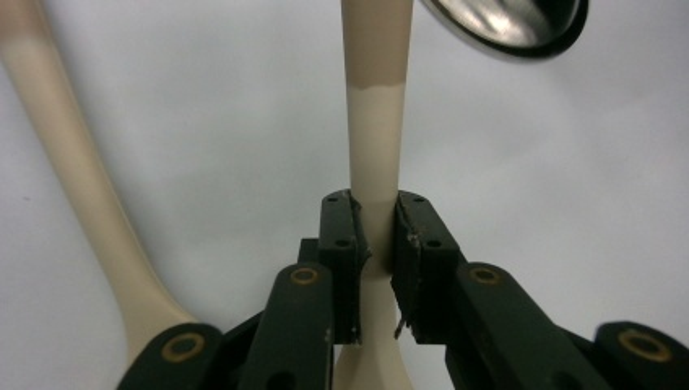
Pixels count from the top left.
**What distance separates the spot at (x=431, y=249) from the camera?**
around 6.8cm

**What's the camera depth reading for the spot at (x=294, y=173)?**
around 14.4cm

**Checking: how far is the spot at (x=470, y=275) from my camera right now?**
around 6.7cm

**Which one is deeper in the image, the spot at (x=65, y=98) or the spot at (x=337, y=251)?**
the spot at (x=65, y=98)

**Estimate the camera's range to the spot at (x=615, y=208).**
around 20.0cm

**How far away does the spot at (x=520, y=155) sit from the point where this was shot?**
around 18.4cm

